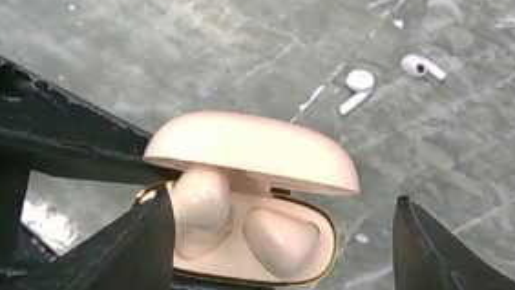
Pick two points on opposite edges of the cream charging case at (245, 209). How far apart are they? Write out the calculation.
Actual size: about 4.2 cm
Endpoints: (235, 281), (259, 116)
Apparent size = sqrt((259 - 235)^2 + (281 - 116)^2) = 167 px
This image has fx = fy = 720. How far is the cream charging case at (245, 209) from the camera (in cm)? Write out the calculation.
Distance from the camera = focal length * actual size / apparent size = 720 * 4.2 / 167 = 18.1 cm
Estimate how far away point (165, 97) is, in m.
0.453
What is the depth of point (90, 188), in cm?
44.4
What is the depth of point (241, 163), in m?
0.164
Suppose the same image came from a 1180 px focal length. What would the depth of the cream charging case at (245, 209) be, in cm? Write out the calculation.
Distance from the camera = focal length * actual size / apparent size = 1180 * 4.2 / 167 = 29.7 cm
